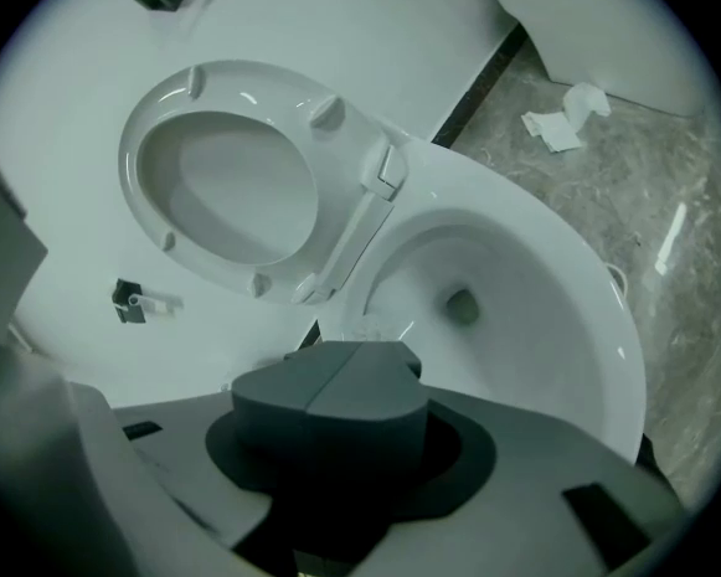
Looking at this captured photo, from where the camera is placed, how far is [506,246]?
0.149m

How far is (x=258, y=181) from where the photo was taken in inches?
9.62

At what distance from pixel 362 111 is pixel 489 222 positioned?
0.738ft

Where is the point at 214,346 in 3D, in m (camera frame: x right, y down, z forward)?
(-0.836, 0.341, 0.882)

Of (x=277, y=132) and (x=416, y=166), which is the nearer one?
(x=277, y=132)

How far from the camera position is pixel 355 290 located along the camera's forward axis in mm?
315

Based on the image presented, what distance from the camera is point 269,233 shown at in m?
0.290

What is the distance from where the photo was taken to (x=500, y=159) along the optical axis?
1.442ft

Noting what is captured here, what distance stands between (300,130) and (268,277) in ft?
0.762

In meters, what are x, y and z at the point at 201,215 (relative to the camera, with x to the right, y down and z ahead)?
(-0.269, -0.123, 0.245)

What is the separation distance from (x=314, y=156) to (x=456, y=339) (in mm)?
400

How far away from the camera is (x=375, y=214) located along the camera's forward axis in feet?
0.828

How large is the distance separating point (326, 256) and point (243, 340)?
954mm

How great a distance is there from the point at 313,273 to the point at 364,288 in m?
0.092

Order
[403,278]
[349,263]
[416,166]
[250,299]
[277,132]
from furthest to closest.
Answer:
[250,299]
[403,278]
[349,263]
[416,166]
[277,132]

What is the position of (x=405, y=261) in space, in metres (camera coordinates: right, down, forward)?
(0.084, -0.051, 0.342)

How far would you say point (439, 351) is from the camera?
0.348 meters

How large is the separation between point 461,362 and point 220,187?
52.6cm

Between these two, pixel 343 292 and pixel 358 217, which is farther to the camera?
pixel 343 292

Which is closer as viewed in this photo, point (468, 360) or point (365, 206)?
point (365, 206)

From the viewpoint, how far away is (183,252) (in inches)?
9.62

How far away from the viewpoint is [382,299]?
14.58 inches

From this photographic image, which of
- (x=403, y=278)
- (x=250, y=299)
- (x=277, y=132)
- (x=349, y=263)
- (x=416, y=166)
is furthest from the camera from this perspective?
(x=250, y=299)
